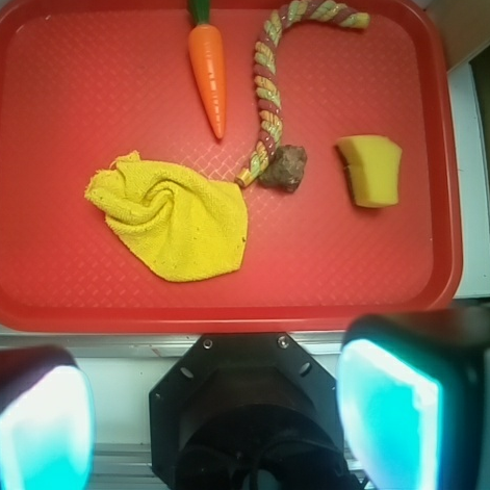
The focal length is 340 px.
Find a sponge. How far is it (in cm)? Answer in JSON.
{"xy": [372, 170], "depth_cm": 25.9}
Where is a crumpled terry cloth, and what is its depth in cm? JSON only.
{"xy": [176, 217], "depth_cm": 26.7}
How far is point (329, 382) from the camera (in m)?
0.265
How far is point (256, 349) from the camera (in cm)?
26.4
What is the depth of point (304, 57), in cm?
29.2
